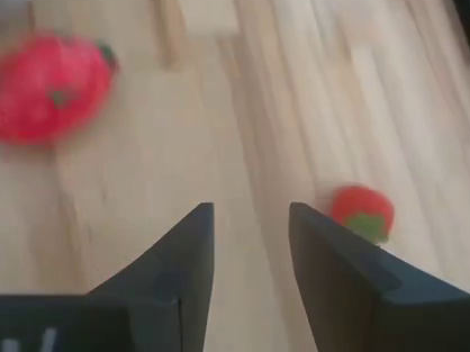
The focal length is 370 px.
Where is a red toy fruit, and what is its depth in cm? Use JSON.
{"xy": [43, 92], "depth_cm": 16.4}
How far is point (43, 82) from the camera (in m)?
0.163
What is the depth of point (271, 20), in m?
0.277
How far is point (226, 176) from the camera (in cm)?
23.3
